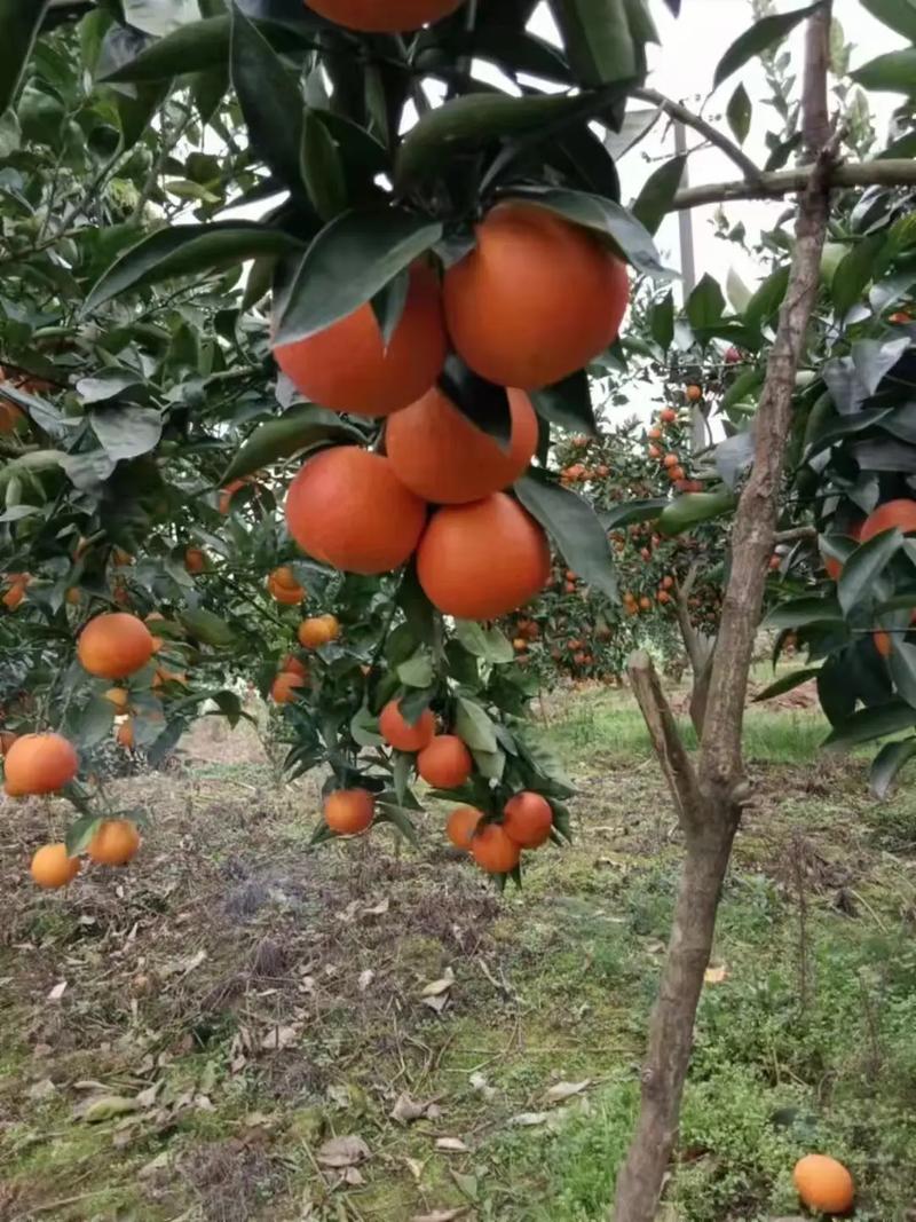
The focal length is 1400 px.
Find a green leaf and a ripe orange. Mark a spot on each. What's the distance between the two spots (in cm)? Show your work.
Green leaf: pixel (188, 255), depth ≈ 65.6 cm
Ripe orange: pixel (534, 297), depth ≈ 61.3 cm
Difference in the image plane ≈ 16.2 cm
Depth difference = 65.6 - 61.3 = 4.3 cm
Total distance = sqrt(difference in the image plane^2 + depth difference^2) = sqrt(16.2^2 + 4.3^2) = 16.8 cm
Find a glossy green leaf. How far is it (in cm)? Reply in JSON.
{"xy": [352, 267], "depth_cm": 59.6}
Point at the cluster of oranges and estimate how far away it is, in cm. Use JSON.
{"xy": [432, 430], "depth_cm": 70.7}
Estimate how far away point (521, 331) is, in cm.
61.7
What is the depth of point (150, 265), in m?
0.662
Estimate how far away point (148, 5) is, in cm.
84.4
